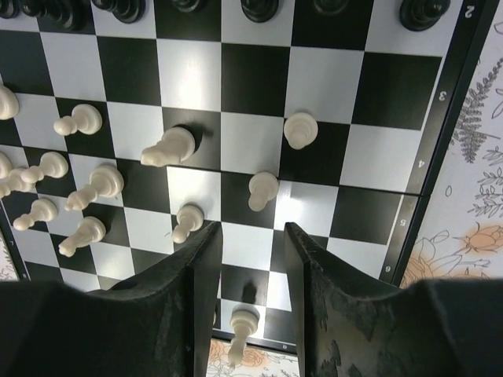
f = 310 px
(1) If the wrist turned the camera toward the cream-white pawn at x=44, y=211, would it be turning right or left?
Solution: left
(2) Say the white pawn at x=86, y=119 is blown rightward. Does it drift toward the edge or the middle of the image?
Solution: the middle
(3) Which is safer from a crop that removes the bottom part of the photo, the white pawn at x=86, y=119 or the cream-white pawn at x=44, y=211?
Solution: the white pawn
